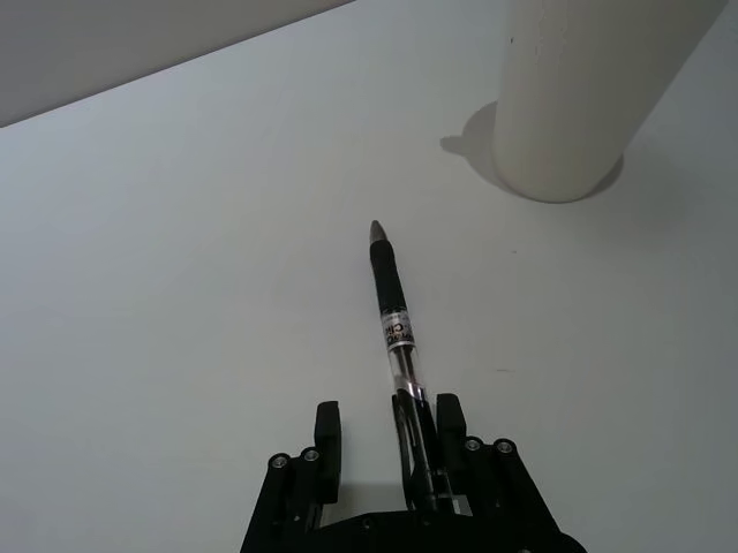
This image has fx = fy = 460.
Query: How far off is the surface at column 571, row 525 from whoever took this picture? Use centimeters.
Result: 16.9 centimeters
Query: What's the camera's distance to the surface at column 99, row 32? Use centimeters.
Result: 28.5 centimeters
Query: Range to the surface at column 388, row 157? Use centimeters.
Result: 27.0 centimeters
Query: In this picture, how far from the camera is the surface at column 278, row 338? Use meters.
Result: 0.206 meters
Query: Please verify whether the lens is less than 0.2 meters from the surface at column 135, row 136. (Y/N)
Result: N
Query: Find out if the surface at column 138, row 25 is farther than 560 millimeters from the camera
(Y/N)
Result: N
